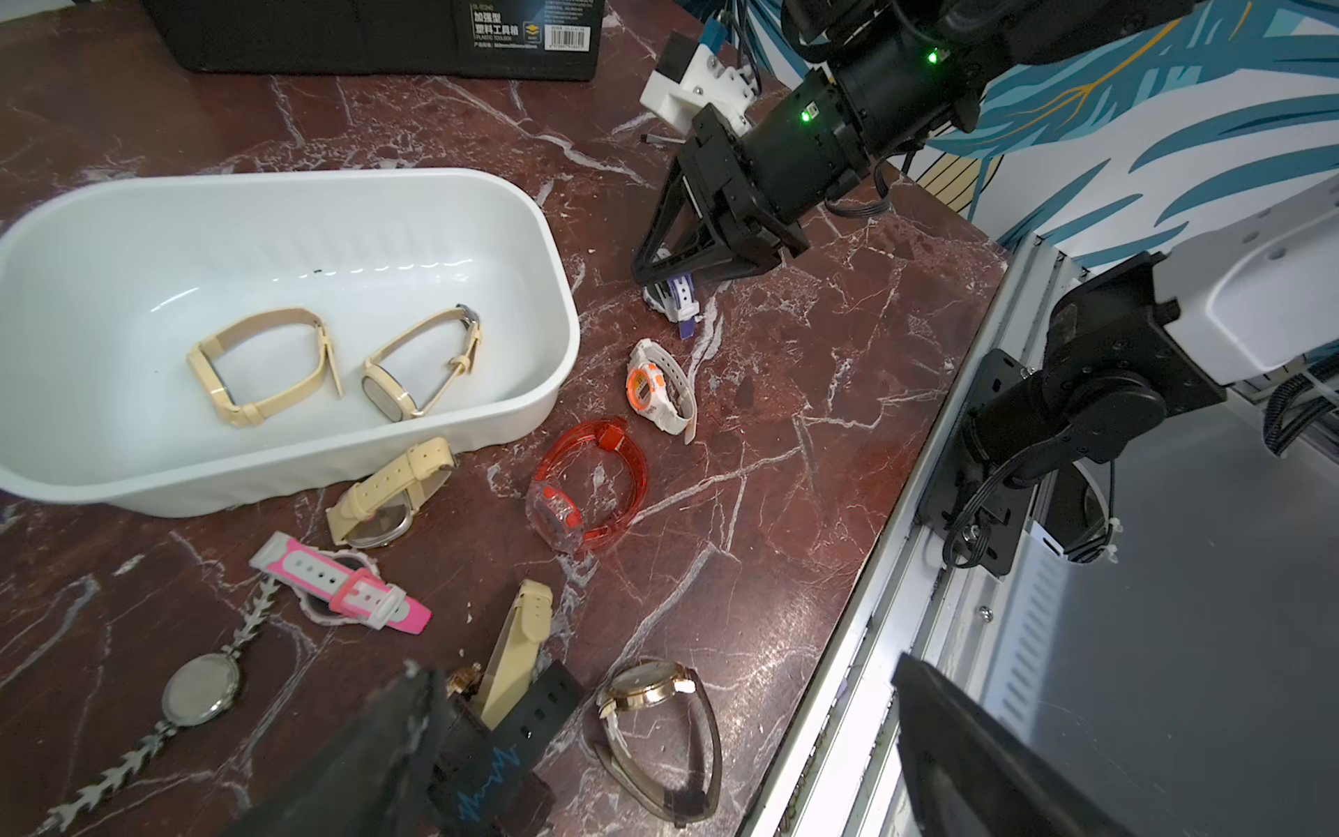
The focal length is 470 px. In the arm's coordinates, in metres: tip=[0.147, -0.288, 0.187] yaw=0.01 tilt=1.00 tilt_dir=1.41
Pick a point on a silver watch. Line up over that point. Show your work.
Silver watch: at (198, 688)
Spot straight below the gripper: (589, 689)
Offset right in the image ≈ -0.168 m
Offset up in the image ≈ 0.001 m
Image right, in the arm's axes = (cos(yaw), sin(yaw)) = (cos(0.01), sin(0.01)) = (1.000, 0.010)
Image up, in the arm's axes = (-sin(yaw), cos(yaw)) = (-0.010, 1.000)
Move = offset right * image right + offset up * image up = -0.168 * (1.000, 0.010) + 0.001 * (-0.010, 1.000) = (-0.168, -0.001) m
New position = tip + move = (0.147, -0.288) + (-0.168, -0.001) = (-0.021, -0.289) m
Length of the move = sqrt((-0.168)^2 + (-0.001)^2) = 0.168 m
Already lined up (within 0.02 m)? 0.168 >= 0.02, so no
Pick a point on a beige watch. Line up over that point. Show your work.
Beige watch: at (390, 499)
Spot straight below the gripper: (589, 689)
Offset right in the image ≈ -0.104 m
Offset up in the image ≈ 0.078 m
Image right, in the arm's axes = (cos(yaw), sin(yaw)) = (cos(0.01), sin(0.01)) = (1.000, 0.010)
Image up, in the arm's axes = (-sin(yaw), cos(yaw)) = (-0.010, 1.000)
Move = offset right * image right + offset up * image up = -0.104 * (1.000, 0.010) + 0.078 * (-0.010, 1.000) = (-0.105, 0.077) m
New position = tip + move = (0.147, -0.288) + (-0.105, 0.077) = (0.042, -0.211) m
Length of the move = sqrt((-0.105)^2 + 0.077^2) = 0.130 m
Already lined up (within 0.02 m)? 0.130 >= 0.02, so no
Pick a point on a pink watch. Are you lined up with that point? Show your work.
Pink watch: at (339, 588)
Spot straight below the gripper: (589, 689)
Offset right in the image ≈ -0.114 m
Offset up in the image ≈ 0.037 m
Image right, in the arm's axes = (cos(yaw), sin(yaw)) = (cos(0.01), sin(0.01)) = (1.000, 0.010)
Image up, in the arm's axes = (-sin(yaw), cos(yaw)) = (-0.010, 1.000)
Move = offset right * image right + offset up * image up = -0.114 * (1.000, 0.010) + 0.037 * (-0.010, 1.000) = (-0.114, 0.036) m
New position = tip + move = (0.147, -0.288) + (-0.114, 0.036) = (0.033, -0.252) m
Length of the move = sqrt((-0.114)^2 + 0.036^2) = 0.120 m
Lined up (within 0.02 m)? 0.120 >= 0.02, so no
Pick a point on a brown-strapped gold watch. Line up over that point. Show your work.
Brown-strapped gold watch: at (660, 724)
Spot straight below the gripper: (589, 689)
Offset right in the image ≈ 0.043 m
Offset up in the image ≈ -0.014 m
Image right, in the arm's axes = (cos(yaw), sin(yaw)) = (cos(0.01), sin(0.01)) = (1.000, 0.010)
Image up, in the arm's axes = (-sin(yaw), cos(yaw)) = (-0.010, 1.000)
Move = offset right * image right + offset up * image up = 0.043 * (1.000, 0.010) + (-0.014) * (-0.010, 1.000) = (0.043, -0.014) m
New position = tip + move = (0.147, -0.288) + (0.043, -0.014) = (0.190, -0.302) m
Length of the move = sqrt(0.043^2 + (-0.014)^2) = 0.045 m
Already lined up (within 0.02 m)? 0.045 >= 0.02, so no
